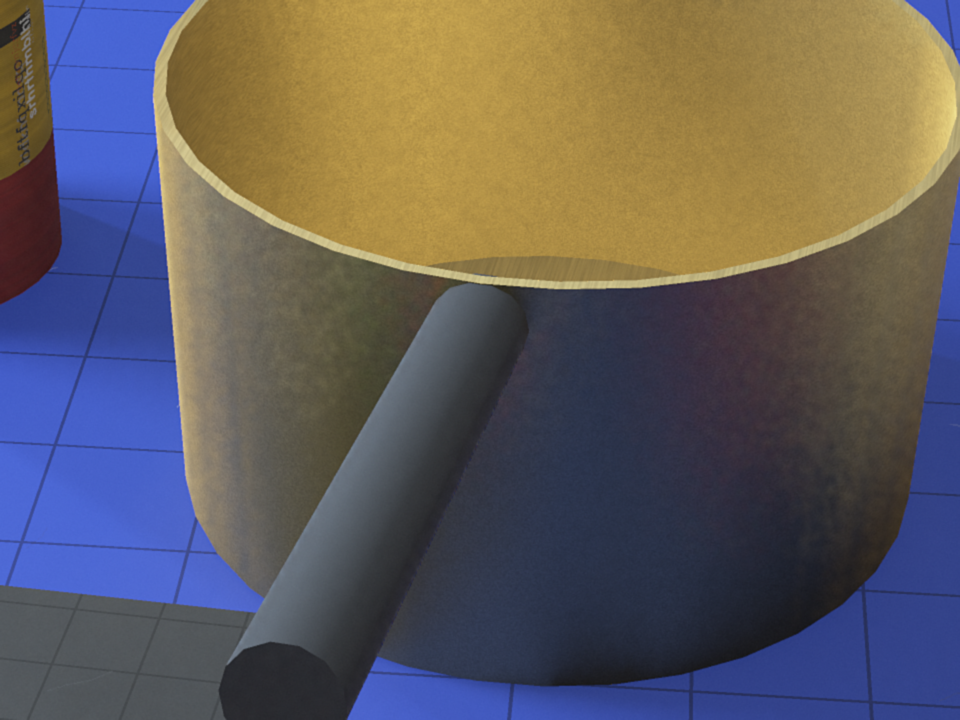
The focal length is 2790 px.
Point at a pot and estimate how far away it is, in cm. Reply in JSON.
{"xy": [620, 402], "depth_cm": 62.3}
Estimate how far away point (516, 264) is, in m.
0.823
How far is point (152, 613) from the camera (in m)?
0.692
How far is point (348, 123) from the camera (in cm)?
78.3
